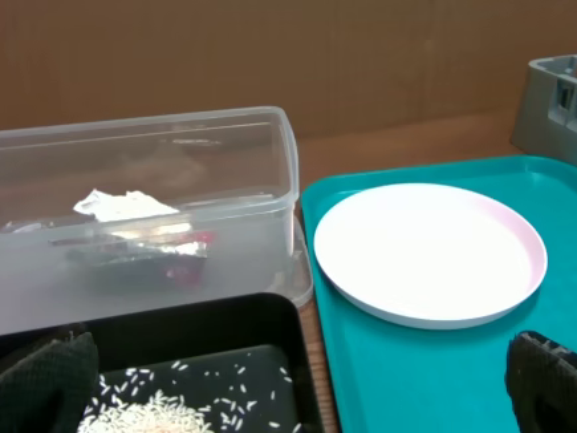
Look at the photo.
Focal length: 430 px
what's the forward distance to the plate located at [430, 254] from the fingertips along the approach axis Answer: ~9.5 in
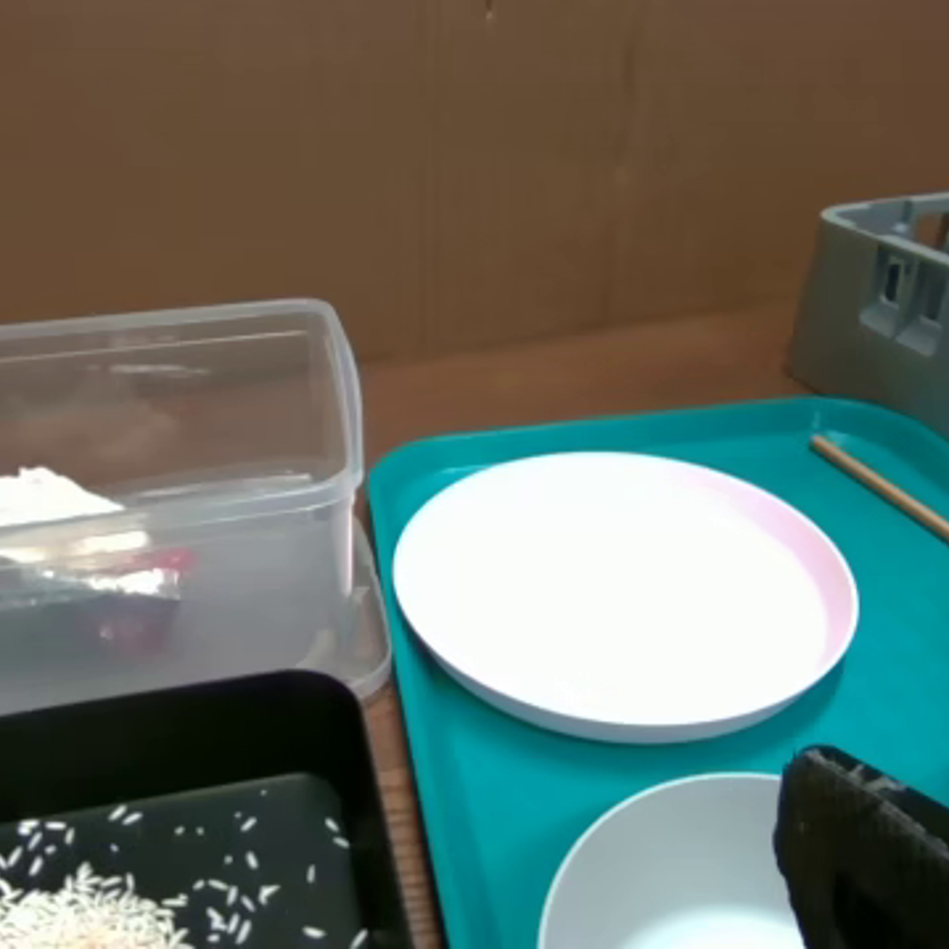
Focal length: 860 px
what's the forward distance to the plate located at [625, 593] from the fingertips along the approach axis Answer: ~9.5 in
